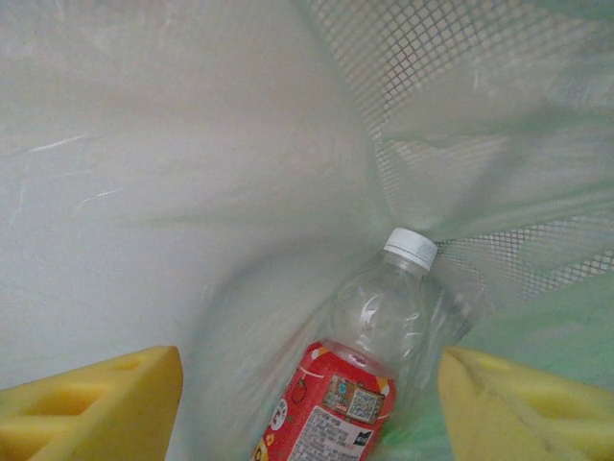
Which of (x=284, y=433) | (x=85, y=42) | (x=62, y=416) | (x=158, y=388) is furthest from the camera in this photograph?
(x=85, y=42)

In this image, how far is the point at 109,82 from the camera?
0.34m

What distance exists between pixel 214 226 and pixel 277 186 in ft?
0.21

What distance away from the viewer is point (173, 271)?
314mm

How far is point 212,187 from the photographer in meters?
0.34

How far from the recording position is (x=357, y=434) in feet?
0.68

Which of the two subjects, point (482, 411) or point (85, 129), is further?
point (85, 129)

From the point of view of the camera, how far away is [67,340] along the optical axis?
0.991 feet

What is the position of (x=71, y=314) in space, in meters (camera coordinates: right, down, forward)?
(-0.193, 0.069, 0.309)

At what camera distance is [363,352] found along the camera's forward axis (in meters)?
0.22

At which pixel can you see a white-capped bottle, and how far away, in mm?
[385,316], 228 mm

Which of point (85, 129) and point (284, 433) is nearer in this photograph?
point (284, 433)

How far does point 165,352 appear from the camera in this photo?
0.09 meters

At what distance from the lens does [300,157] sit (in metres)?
0.34

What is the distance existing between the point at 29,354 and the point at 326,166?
290 millimetres

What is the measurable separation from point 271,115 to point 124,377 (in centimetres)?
30.9

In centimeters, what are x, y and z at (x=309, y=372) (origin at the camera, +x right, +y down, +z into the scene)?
(0.3, 8.3, 22.1)

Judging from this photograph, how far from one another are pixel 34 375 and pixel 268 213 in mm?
225
